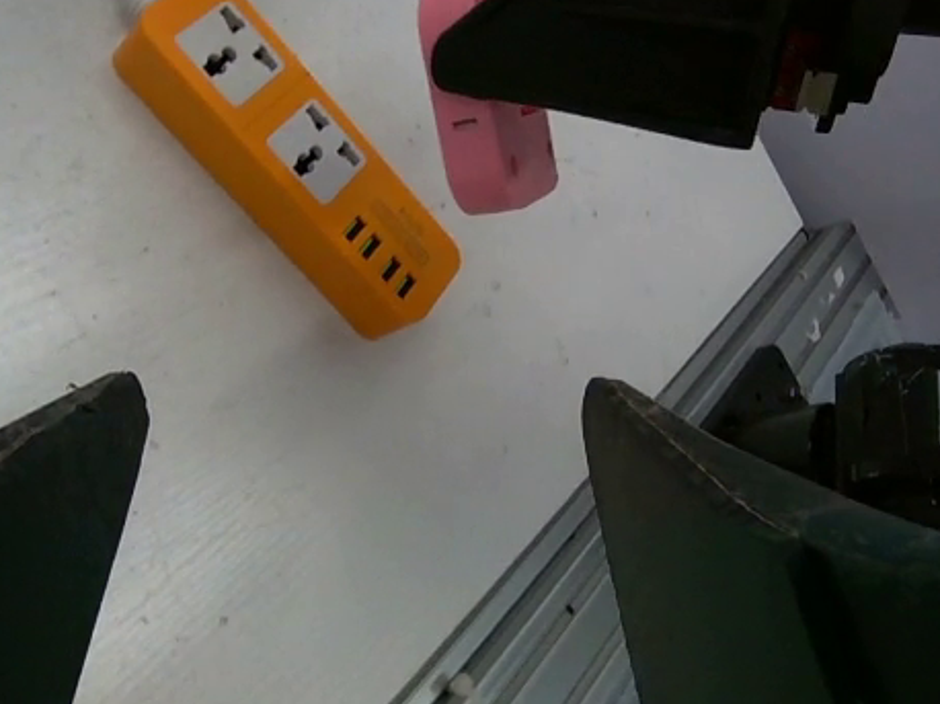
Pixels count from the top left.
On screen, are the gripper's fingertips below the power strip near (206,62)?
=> Yes.
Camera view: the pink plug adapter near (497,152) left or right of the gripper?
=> Right.
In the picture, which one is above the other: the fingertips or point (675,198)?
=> Point (675,198).
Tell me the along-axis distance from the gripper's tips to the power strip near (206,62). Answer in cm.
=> 17.8cm.
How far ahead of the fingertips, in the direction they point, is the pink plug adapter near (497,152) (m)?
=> 0.085m.
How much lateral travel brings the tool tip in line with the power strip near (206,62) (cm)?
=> Left: 6.4cm.
